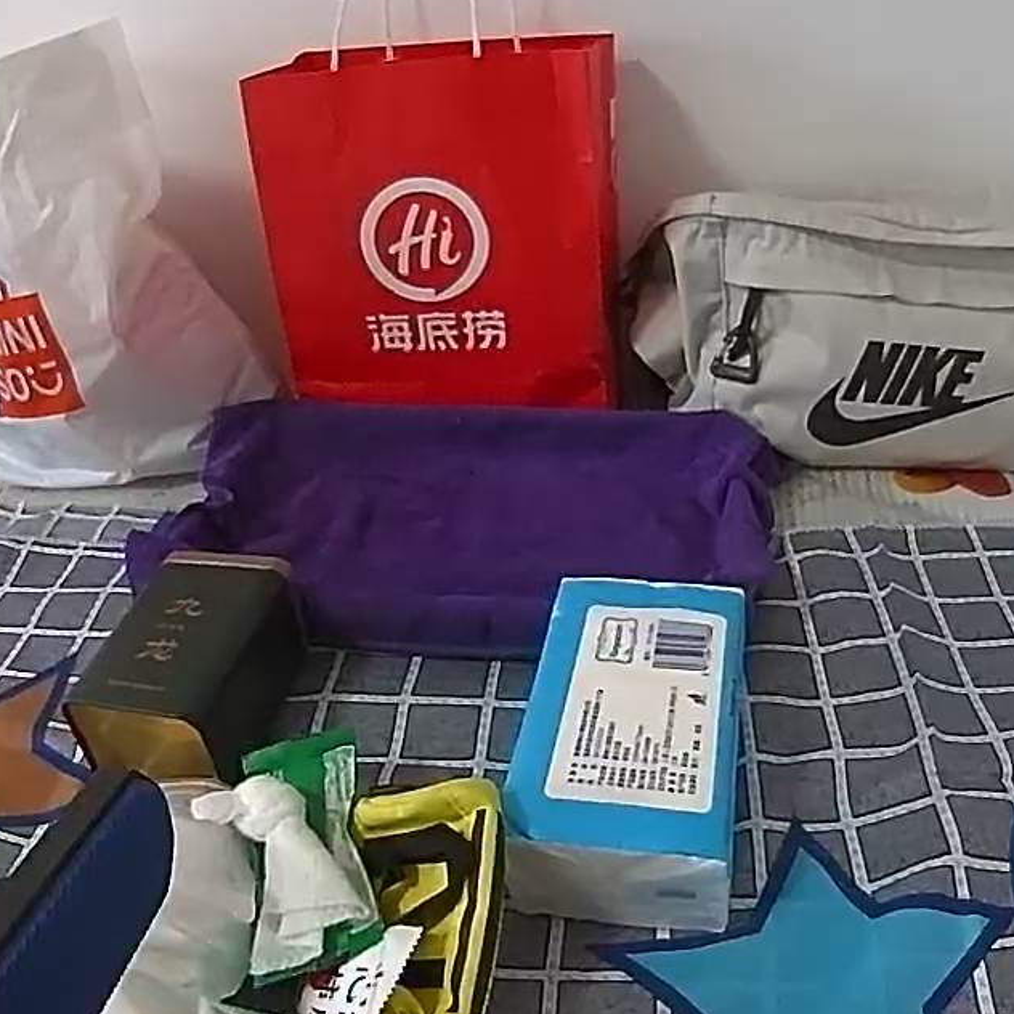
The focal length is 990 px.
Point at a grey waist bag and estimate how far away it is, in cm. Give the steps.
Position in the image: (896, 336)
Edges: (894, 469), (905, 199)
Size in pixels = √((905 − 894)² + (469 − 199)²) = 270 px
Actual size ≈ 18.2 cm
Distance = focal length × actual size / size in pixels = 990 × 18.2 / 270 = 66.7 cm
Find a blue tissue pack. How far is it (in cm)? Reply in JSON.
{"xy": [639, 737], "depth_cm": 38.9}
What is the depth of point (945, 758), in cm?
42.8
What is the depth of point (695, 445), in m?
0.644
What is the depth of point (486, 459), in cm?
66.4
